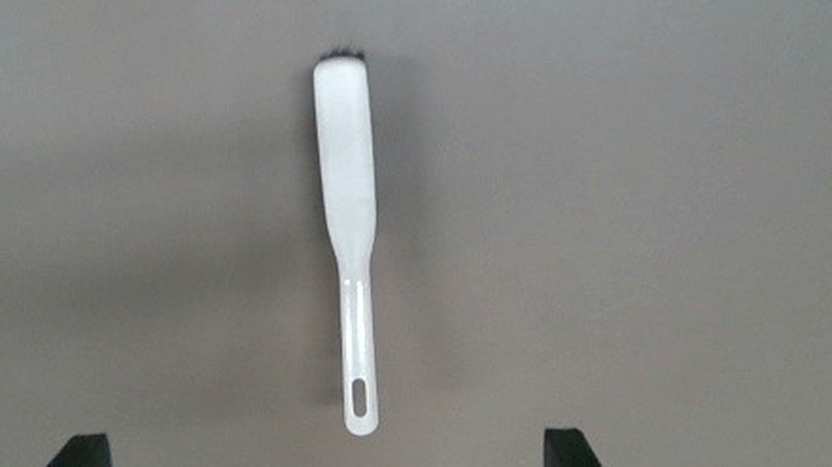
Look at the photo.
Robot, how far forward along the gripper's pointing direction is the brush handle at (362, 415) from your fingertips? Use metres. 0.407m.
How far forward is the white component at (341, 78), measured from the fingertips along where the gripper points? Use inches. 14.3in.
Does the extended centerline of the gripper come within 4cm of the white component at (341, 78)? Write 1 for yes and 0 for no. 0
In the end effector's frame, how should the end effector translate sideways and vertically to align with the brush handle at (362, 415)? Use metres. Right 0.003m, down 0.180m.
